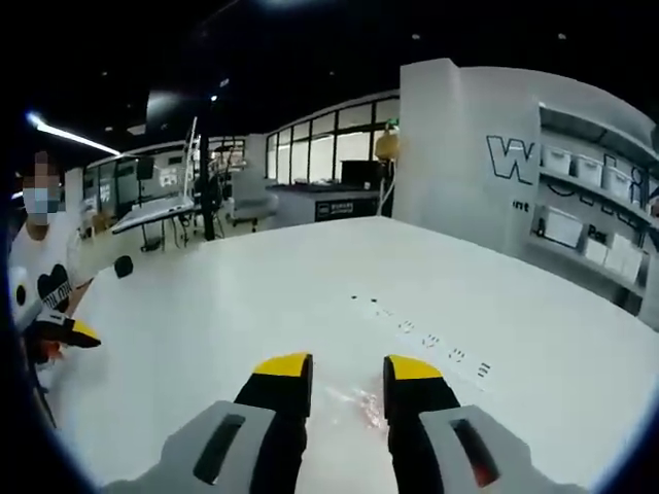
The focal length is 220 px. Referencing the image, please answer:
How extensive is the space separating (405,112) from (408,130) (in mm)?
242

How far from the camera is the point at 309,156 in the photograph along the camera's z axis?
4.46m

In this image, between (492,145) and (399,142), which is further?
(399,142)

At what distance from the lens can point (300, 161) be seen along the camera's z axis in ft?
15.30

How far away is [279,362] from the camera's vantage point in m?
0.09

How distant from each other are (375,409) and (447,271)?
0.39 meters

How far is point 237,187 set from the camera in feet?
7.77

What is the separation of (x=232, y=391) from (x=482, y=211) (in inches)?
43.53

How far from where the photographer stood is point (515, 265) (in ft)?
1.78

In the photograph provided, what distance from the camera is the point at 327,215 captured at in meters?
2.21

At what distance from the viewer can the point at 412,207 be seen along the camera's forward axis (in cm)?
247.0

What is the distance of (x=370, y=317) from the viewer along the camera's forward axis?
1.030ft

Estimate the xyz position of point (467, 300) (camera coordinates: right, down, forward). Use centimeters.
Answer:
(23.8, 8.2, 35.8)

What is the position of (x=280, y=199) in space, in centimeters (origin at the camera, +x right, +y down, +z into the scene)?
(-70.7, -66.3, 238.8)

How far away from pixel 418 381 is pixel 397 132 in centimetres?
278.5

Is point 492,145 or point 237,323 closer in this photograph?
point 237,323
